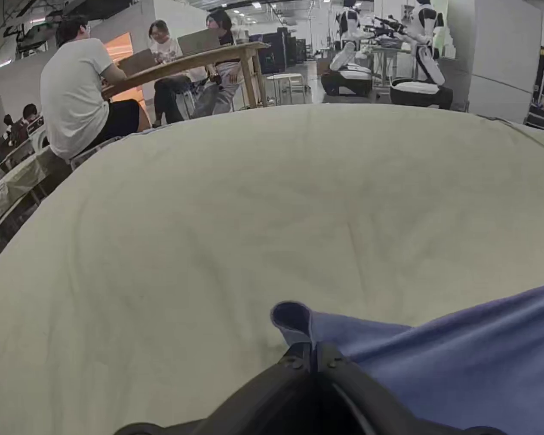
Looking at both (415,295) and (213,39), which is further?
(213,39)

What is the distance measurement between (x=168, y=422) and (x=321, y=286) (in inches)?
6.45

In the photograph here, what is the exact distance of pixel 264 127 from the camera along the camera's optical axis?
587 millimetres

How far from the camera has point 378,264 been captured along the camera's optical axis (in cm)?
20.6

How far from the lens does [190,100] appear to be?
2342 millimetres

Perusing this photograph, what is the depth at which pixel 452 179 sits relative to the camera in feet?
0.995

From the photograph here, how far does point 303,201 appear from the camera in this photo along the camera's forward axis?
0.301 metres

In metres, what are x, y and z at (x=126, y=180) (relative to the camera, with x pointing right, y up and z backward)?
(-0.315, 0.085, -0.475)

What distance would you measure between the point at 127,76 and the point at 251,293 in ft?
7.295

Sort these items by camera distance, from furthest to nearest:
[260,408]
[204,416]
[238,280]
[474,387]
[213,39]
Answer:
1. [213,39]
2. [238,280]
3. [204,416]
4. [474,387]
5. [260,408]

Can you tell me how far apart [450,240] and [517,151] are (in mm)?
506

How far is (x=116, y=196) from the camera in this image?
1.389 feet

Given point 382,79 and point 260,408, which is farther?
point 382,79

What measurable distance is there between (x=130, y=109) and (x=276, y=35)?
668.0 centimetres

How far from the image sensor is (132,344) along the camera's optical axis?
0.580ft

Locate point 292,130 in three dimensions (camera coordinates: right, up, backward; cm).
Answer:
(4.1, 19.6, -53.3)

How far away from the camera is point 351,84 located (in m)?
2.899

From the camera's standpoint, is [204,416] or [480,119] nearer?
[204,416]

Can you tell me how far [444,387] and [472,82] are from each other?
3266mm

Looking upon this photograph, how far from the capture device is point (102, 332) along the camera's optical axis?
7.46 inches

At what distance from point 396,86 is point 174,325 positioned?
297.0cm

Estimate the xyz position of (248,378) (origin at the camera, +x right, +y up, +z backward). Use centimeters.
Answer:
(-2.0, -11.0, -14.5)

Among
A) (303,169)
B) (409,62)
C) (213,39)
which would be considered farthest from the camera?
(409,62)
